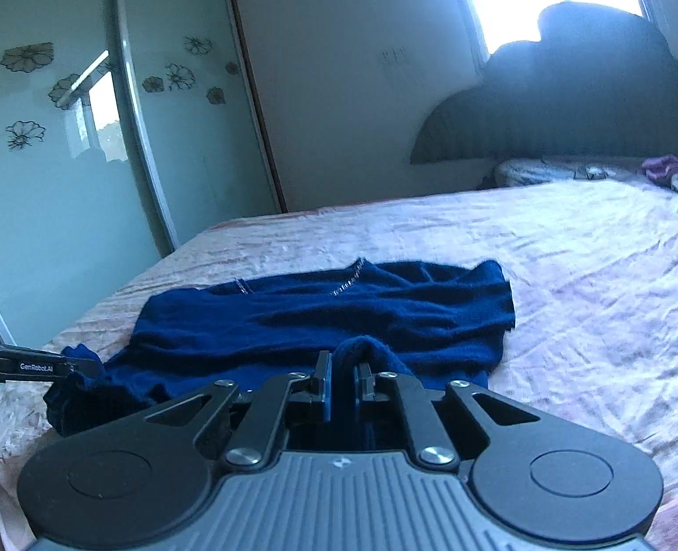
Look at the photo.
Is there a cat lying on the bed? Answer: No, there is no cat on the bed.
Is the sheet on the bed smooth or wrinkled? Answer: Slightly wrinkled
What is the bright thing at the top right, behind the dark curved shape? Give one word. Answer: Window
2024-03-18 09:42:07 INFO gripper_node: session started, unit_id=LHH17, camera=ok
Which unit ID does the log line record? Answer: LHH17
In this photo, does the wrinkled sheet at column 587, row 295 lie less than 460 millimeters from the point the shot was taken from? Answer in JSON. Answer: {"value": true}
From where this photo was taken, how far away is the surface at column 561, row 194? (in millimeters) Answer in JSON. Answer: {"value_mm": 575}
